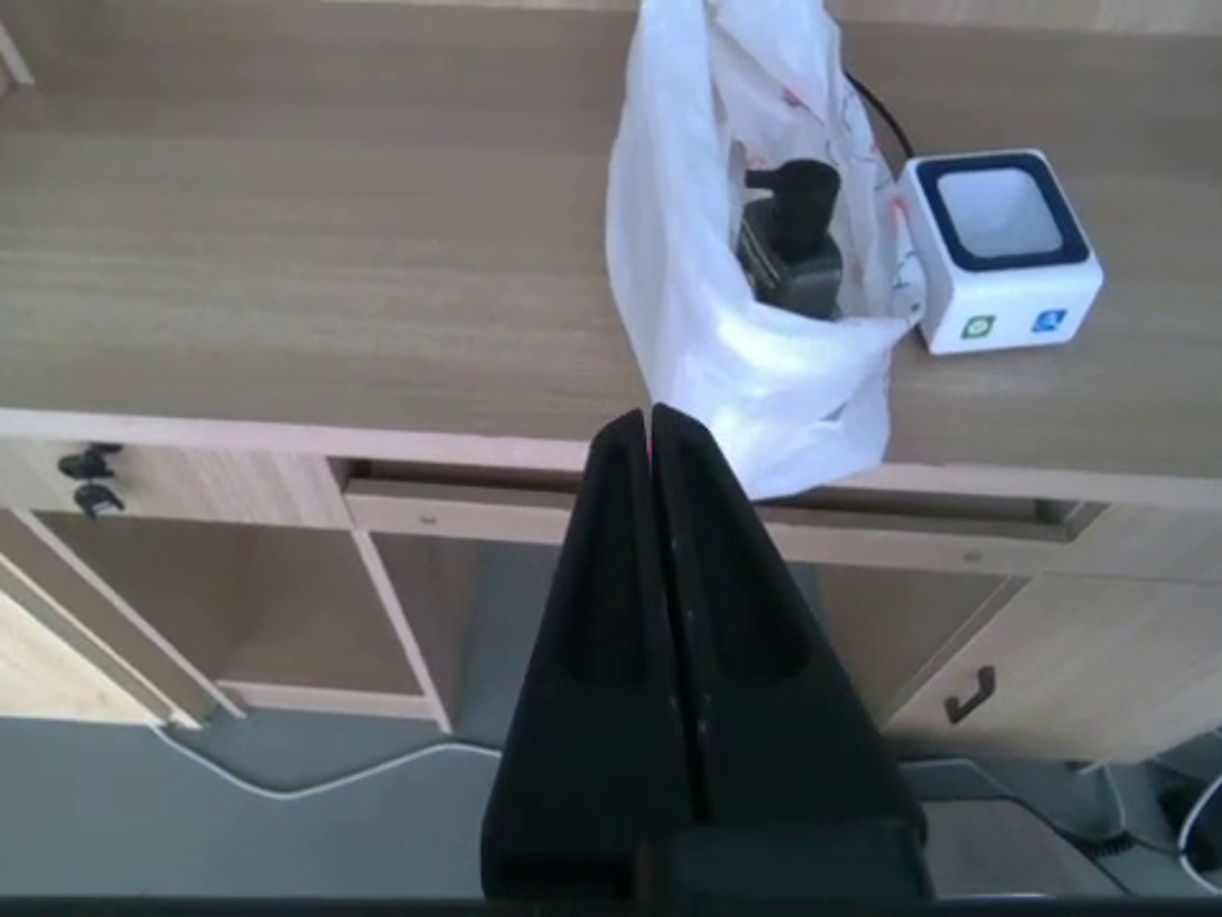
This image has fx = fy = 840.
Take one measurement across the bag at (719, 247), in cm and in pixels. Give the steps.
Actual size ≈ 19.1 cm
Edges: (609, 278), (898, 197)
Size in the image = √((898 - 609)² + (278 - 197)²) = 300 px
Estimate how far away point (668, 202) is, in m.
0.406
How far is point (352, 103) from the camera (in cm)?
65.6
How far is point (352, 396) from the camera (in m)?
0.483
